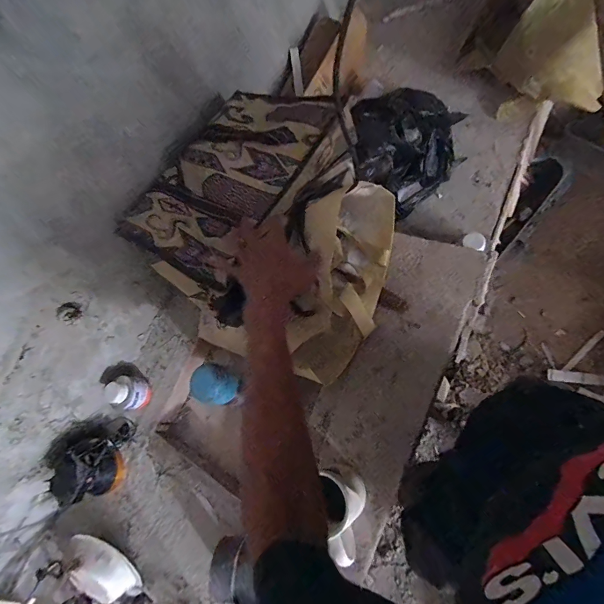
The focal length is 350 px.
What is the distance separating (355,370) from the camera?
0.611 metres

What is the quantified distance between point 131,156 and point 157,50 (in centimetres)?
20.7

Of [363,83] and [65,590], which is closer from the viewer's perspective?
[65,590]

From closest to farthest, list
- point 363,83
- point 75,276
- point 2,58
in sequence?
1. point 2,58
2. point 75,276
3. point 363,83

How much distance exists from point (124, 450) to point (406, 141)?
2.900 ft

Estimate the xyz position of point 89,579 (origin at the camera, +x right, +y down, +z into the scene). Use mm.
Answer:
(-371, 486, 618)

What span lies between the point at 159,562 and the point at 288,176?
72.2 cm

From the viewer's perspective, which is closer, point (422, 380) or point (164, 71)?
point (422, 380)

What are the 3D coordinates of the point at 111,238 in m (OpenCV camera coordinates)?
(-0.347, -0.116, 0.645)

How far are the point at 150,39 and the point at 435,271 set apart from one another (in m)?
0.668

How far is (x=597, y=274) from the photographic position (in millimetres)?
1210

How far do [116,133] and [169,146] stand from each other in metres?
0.109

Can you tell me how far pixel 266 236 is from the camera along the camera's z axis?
0.571 metres

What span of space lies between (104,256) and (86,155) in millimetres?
172

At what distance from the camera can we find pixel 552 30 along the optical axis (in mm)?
717

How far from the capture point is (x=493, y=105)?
83.2 centimetres

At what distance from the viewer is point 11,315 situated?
56.3 centimetres

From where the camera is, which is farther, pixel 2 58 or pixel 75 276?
pixel 75 276

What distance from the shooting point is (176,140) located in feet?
2.362

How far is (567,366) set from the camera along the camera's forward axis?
1201mm

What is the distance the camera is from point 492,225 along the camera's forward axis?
739 mm

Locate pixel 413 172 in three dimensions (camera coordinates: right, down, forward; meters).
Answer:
(0.245, -0.284, 0.776)

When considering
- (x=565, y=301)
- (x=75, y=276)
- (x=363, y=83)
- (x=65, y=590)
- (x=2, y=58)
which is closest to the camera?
(x=2, y=58)
